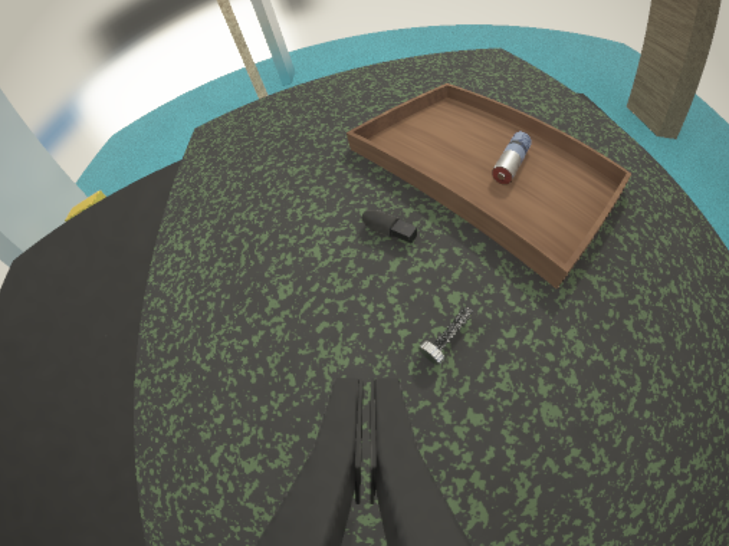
If I drew a straight line from the battery at pixel column 511, row 158 to the tray at pixel column 466, row 158, how long would it be?
3.5 cm
Okay, the tray at pixel column 466, row 158 versus the plug at pixel column 388, row 226: which one's closer to the camera?
The plug
Does point column 511, row 286 fall at a range of less than 10 cm from the camera?
No
How far does the bolt at pixel column 445, row 338 lie from the point of view of this shot?
12.9 cm
Estimate the depth separation of point column 294, row 164 relative to the battery at pixel column 511, row 158.
6.3 cm
Along the viewing direction, how far away is point column 156, row 431?
13.3 cm
Which sits in front relative to the camera, point column 227, row 210 or point column 144, row 463?
Point column 144, row 463
